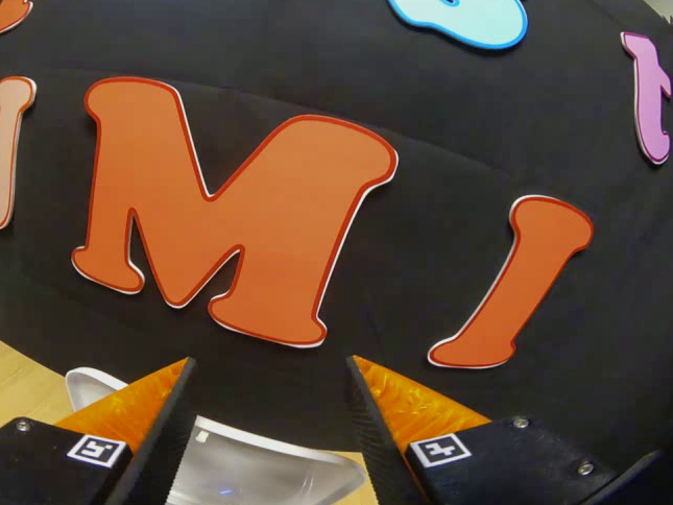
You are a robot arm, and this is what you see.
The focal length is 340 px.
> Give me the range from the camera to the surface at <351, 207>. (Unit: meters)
0.329 meters
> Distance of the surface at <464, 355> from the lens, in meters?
0.439 meters
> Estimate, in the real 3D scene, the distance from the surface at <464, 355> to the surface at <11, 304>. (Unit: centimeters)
80.1 centimeters
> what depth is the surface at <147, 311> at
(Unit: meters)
0.387 meters
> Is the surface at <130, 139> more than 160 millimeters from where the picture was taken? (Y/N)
Y
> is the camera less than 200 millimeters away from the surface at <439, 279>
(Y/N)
N
